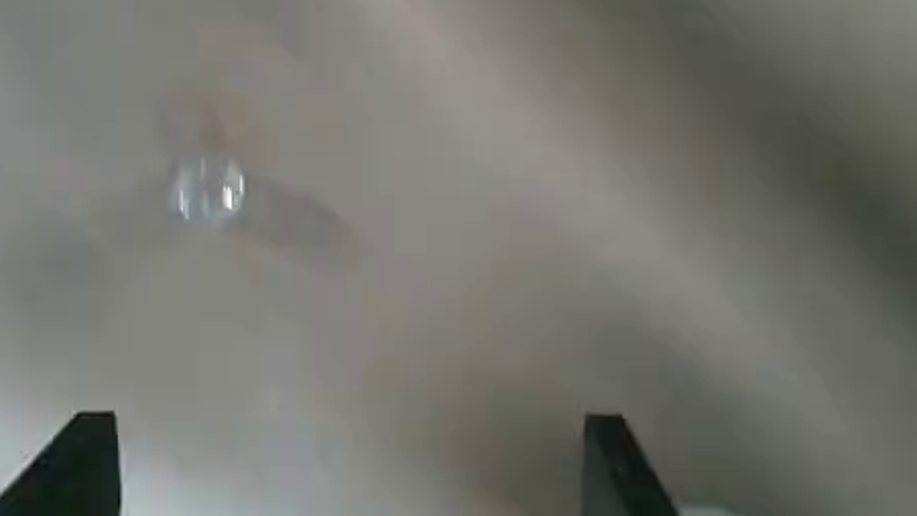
Would a ruler show the vial at (206, 194) as wider than 2.1 inches? Write 1 for yes and 0 for no. Answer: 0
The vial at (206, 194) is how far from the camera? In inches, please. Roughly is fine. Answer: I'd say 14 inches.
